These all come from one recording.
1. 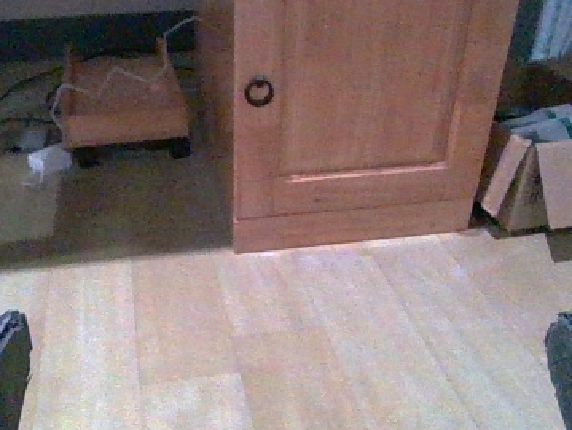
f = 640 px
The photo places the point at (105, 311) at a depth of 91.1 cm.
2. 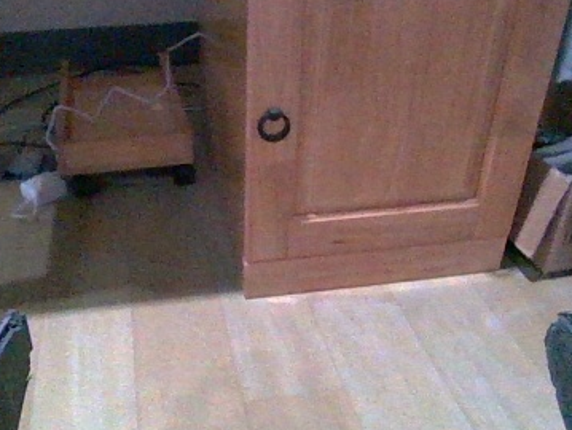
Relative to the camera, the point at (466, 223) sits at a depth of 96.1 cm.
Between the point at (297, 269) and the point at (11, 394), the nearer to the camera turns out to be the point at (11, 394).
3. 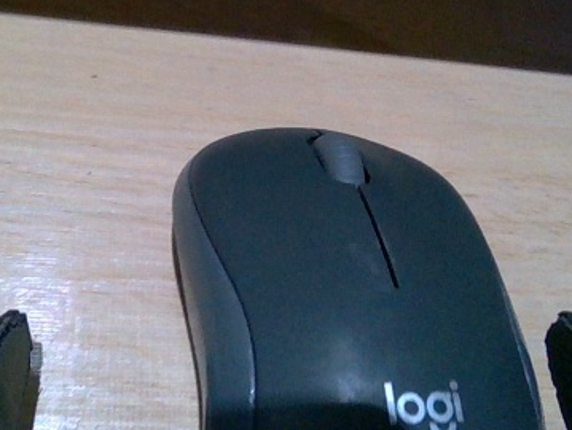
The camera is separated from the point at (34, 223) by 12.5 cm.
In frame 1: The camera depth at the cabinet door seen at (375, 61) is 86.5 cm.
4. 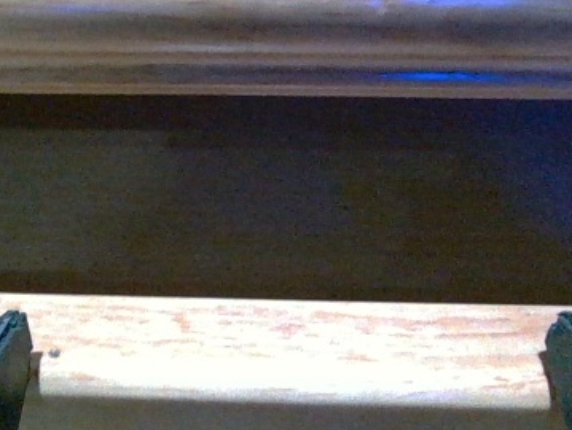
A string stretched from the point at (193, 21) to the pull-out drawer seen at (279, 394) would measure 5.9 cm.
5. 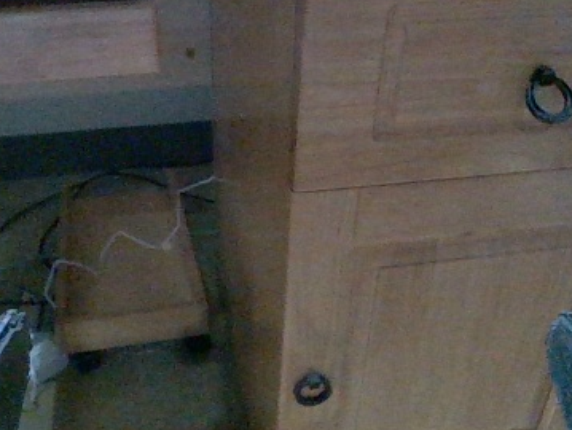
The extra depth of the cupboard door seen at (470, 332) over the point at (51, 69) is 28.6 cm.
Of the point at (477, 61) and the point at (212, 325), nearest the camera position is the point at (477, 61).
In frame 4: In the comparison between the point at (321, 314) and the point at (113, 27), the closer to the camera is the point at (113, 27).
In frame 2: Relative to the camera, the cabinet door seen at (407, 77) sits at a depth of 81.7 cm.
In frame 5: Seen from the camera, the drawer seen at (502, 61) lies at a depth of 50.6 cm.
